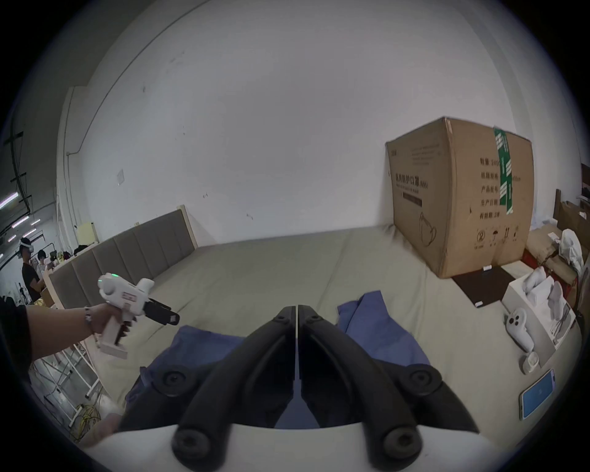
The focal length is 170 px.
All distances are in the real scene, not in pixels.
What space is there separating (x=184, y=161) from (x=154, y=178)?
0.452m

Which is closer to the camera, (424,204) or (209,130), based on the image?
(424,204)

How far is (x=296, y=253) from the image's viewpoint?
0.845 metres

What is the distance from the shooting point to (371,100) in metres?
0.743

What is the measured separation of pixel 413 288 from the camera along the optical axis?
43.3cm

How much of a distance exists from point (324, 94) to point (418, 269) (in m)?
1.018

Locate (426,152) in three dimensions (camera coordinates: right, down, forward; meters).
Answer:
(0.438, -0.279, 0.426)

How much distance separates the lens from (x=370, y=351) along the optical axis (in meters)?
0.293

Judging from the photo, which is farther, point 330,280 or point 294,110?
point 294,110

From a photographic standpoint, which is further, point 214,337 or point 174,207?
point 174,207

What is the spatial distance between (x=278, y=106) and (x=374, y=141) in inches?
24.02

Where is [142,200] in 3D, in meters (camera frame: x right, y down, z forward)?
(-1.590, -0.370, 1.343)

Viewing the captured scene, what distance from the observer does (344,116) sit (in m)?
0.822

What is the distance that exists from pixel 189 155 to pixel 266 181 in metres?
0.686

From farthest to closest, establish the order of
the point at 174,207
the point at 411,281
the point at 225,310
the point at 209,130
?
the point at 174,207, the point at 209,130, the point at 225,310, the point at 411,281

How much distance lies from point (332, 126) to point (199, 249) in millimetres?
1294

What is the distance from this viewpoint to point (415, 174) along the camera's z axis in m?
0.559

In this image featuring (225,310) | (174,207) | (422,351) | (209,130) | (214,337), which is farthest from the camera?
(174,207)

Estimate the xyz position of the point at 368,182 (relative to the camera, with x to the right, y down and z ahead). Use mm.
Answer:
(432, -314, 935)

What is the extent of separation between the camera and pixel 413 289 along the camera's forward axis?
432mm

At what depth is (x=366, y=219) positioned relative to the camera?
3.324 feet

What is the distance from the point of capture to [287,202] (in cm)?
107.8

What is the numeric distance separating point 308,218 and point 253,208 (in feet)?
1.212
